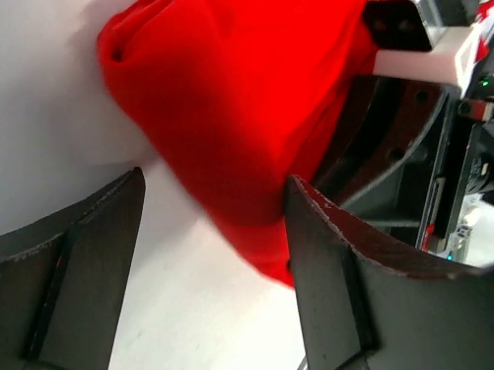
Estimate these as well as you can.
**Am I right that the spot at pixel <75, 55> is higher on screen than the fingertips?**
yes

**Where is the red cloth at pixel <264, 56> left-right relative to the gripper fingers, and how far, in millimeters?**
22 millimeters to the right

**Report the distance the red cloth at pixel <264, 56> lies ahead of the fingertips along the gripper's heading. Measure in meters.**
about 0.06 meters

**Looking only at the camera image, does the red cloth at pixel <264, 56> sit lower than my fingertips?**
no

